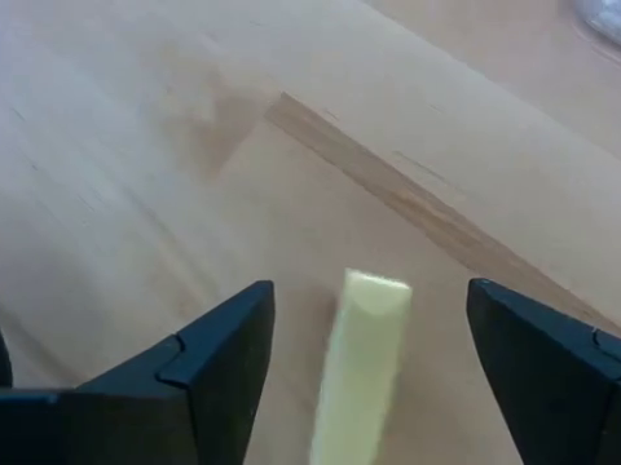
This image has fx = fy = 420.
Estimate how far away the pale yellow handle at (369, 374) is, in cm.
11.4
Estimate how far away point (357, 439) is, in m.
0.12
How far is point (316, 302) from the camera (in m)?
0.13
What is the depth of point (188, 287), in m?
0.13
